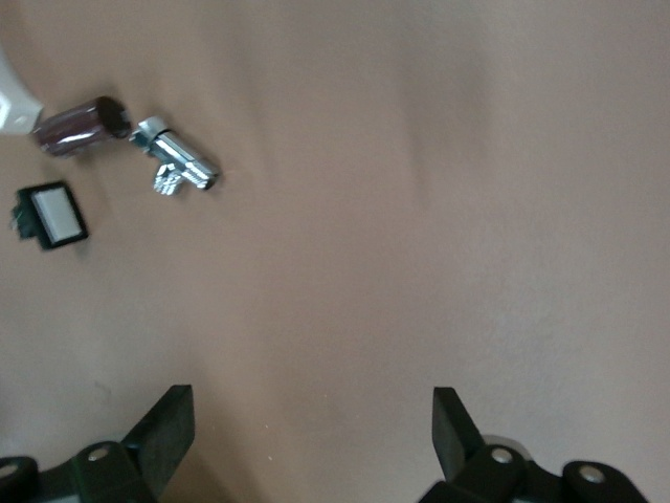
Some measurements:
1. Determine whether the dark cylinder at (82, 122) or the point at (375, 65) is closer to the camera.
the point at (375, 65)
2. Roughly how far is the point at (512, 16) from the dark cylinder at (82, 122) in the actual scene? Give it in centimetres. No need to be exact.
Somewhere around 28 centimetres.
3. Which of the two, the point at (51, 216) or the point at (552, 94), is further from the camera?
the point at (51, 216)
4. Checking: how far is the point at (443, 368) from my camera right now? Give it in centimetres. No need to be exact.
It's roughly 28 centimetres from the lens.
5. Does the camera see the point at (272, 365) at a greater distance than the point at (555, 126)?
yep
